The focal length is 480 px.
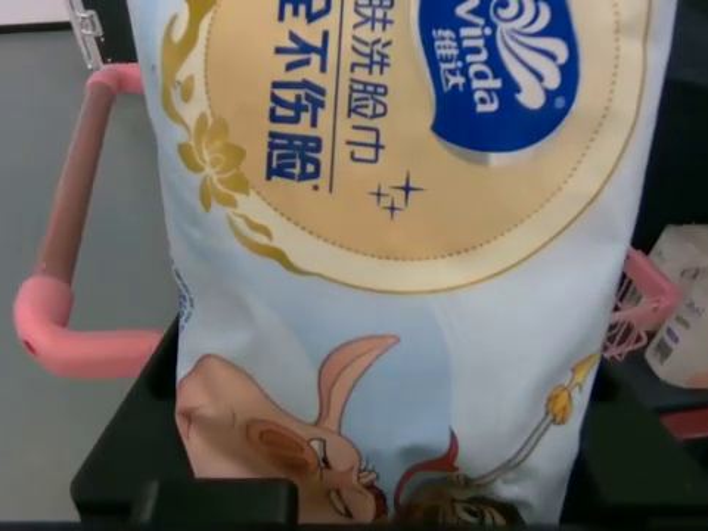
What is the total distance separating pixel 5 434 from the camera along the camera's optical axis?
117.2 cm

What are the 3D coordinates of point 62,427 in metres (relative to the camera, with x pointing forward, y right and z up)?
(1.195, -0.745, -0.412)

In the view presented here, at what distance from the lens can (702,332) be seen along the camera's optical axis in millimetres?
619

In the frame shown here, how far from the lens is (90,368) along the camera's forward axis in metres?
0.281

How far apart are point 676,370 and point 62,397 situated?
4.441ft

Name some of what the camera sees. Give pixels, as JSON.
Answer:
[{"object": "pale bag", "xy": [418, 252]}]

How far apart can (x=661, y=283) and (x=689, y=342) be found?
163 mm

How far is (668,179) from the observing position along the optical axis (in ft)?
2.520

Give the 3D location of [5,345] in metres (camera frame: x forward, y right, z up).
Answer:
(1.343, -1.007, -0.232)

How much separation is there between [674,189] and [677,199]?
22mm

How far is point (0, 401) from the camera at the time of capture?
4.027 ft

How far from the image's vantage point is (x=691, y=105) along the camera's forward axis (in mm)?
681

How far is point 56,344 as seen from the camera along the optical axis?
0.283 metres

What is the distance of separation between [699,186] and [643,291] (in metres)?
0.326

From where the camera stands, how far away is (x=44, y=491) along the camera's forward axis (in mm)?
1084
